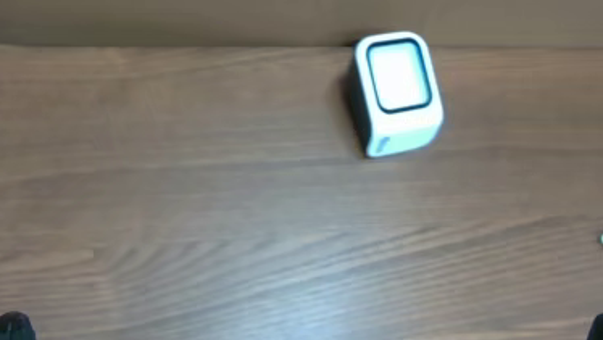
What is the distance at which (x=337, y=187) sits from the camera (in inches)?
24.09

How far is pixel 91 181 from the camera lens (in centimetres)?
56.6

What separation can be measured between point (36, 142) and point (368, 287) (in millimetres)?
397

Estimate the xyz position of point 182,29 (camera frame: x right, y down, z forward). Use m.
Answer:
(-0.147, -0.174, 0.646)

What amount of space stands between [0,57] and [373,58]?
437 millimetres

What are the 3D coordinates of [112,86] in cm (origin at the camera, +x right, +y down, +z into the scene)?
(-22.5, -10.0, 62.0)

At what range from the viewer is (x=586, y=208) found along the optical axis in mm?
655

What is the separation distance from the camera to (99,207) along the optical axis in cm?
55.6

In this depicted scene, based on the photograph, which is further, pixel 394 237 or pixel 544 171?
pixel 544 171

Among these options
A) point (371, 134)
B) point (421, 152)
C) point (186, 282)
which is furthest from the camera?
point (421, 152)

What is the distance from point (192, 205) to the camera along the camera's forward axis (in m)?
0.57

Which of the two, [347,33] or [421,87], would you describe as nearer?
[421,87]

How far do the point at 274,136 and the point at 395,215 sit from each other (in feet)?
0.56

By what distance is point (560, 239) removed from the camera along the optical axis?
2.070ft

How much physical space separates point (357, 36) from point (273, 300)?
361 millimetres

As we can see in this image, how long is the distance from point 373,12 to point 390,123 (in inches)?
6.30

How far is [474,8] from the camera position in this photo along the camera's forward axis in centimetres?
66.8

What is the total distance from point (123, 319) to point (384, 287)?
0.887 feet

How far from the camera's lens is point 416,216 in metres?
0.61

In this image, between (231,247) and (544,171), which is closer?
(231,247)

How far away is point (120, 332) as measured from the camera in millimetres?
508

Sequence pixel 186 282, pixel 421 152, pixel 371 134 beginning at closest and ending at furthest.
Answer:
pixel 186 282
pixel 371 134
pixel 421 152

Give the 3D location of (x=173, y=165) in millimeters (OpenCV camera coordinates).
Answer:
(-144, -6, 590)
